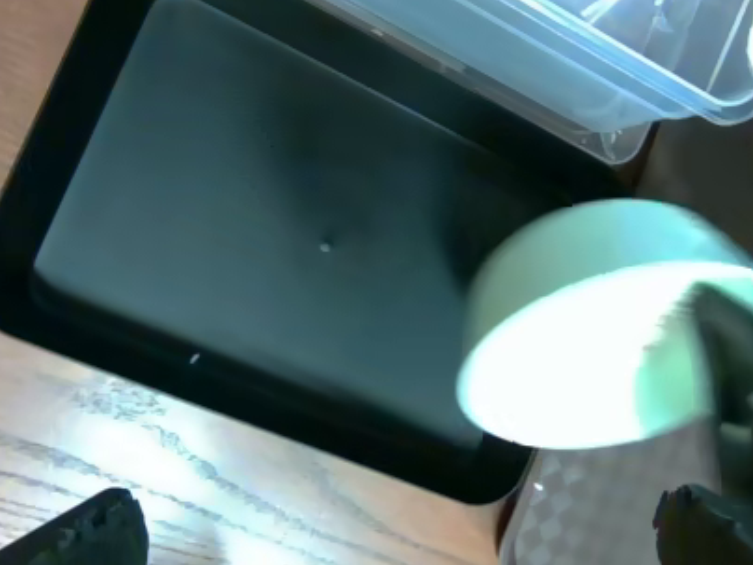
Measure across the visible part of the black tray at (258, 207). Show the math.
True size ≈ 20.5 cm
Edges: (230, 414), (370, 36)
Size in the image = √((370 - 230)² + (414 - 36)²) = 403 px
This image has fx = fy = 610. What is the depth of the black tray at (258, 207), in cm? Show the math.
Depth = focal length × true size / size in the image = 610 × 20.5 / 403 = 31.0 cm
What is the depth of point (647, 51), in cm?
34.3
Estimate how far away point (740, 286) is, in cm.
20.5
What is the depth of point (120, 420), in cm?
30.3
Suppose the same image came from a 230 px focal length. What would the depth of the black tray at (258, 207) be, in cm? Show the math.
Depth = focal length × true size / size in the image = 230 × 20.5 / 403 = 11.7 cm
